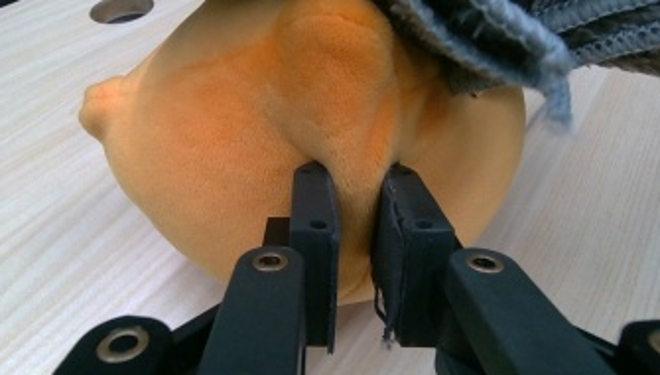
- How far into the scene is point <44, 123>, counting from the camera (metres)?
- 0.24 metres.
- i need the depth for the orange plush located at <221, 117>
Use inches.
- 4 inches.
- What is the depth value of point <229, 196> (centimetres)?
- 10 centimetres.
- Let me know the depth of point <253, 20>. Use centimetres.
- 9 centimetres.
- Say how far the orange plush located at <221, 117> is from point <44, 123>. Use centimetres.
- 20 centimetres.
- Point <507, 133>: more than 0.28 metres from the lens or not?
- No.
